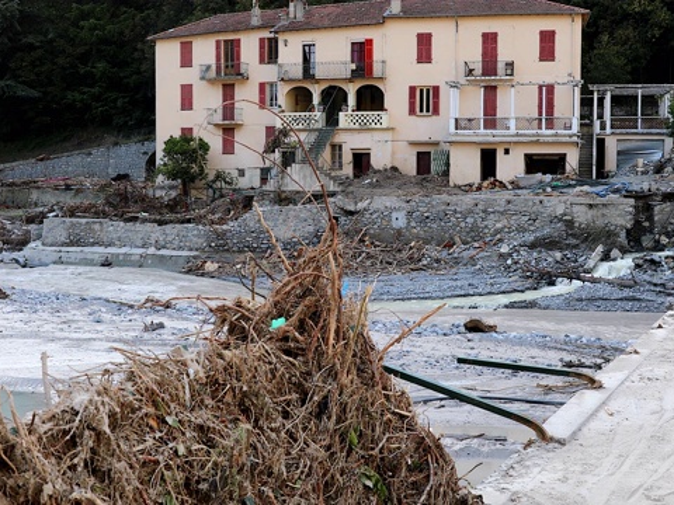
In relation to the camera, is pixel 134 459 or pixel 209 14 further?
pixel 209 14

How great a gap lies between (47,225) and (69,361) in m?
21.0

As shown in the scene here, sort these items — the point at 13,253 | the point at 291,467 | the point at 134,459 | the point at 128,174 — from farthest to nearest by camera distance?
the point at 128,174 > the point at 13,253 > the point at 291,467 > the point at 134,459

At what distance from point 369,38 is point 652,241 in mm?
16097

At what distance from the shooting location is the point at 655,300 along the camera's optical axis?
22.3 metres

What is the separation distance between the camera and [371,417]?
4.85m

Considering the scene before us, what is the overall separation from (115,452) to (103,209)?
34.7 metres

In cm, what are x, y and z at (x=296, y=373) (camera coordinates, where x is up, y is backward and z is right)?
(-55, -455, -18)

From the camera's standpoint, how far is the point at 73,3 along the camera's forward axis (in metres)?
58.5

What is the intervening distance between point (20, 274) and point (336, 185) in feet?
39.8

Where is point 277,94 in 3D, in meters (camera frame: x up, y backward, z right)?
(6.83, -43.72, -2.58)

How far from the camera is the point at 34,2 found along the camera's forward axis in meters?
58.9

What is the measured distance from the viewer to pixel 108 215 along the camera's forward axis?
36.7m

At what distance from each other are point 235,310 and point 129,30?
54.1 m

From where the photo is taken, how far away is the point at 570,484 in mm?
5753

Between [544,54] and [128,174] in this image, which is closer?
[544,54]

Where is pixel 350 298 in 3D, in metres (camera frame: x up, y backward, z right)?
(-0.22, -4.98, 0.07)

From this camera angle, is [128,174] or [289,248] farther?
[128,174]

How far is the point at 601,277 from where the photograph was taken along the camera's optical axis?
26.0 m

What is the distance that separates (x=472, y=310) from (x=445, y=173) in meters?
16.9

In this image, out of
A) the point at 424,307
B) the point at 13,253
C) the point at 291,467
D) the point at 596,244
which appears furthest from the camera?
the point at 13,253

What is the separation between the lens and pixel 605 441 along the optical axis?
6.55m

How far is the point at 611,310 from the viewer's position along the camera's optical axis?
2190 centimetres
